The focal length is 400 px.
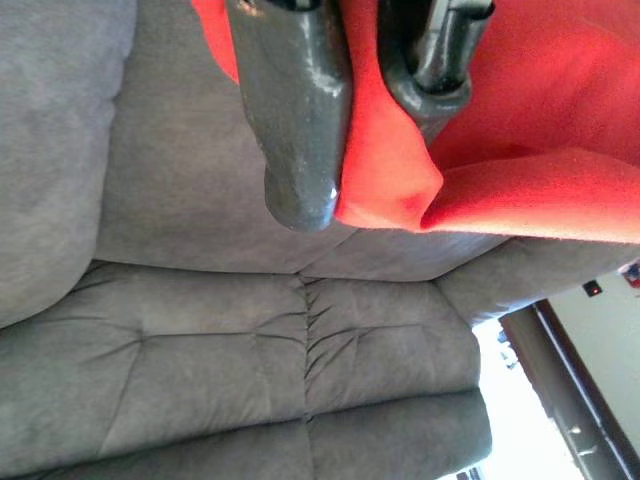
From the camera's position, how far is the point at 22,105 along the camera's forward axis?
286mm

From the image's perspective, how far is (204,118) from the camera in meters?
0.454

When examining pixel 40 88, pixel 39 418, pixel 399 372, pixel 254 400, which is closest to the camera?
pixel 40 88

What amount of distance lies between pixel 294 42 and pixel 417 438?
112.7cm

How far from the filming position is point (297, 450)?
33.48 inches

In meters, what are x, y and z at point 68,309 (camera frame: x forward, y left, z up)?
(0.636, 0.414, -0.115)

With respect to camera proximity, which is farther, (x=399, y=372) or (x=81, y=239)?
(x=399, y=372)

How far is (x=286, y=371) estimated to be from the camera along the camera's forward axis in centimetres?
88.7

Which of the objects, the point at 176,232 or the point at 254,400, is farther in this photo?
the point at 254,400

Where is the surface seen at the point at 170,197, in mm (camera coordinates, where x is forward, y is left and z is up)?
(556, 216, 57)

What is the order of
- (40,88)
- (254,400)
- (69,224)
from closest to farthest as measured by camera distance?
(40,88)
(69,224)
(254,400)

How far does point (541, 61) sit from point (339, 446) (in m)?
0.958

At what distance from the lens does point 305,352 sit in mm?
932

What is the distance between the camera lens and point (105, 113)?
14.80 inches

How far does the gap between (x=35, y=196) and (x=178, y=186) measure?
18.0 cm

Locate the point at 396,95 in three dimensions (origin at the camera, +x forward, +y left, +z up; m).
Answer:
(0.060, -0.011, 0.022)

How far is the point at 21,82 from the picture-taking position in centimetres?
27.1

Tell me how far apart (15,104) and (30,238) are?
0.670ft

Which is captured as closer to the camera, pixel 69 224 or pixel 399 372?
pixel 69 224

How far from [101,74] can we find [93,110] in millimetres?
40

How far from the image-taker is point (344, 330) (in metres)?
0.995

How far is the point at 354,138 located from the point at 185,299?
75.9 centimetres

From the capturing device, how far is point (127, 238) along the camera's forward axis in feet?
2.067
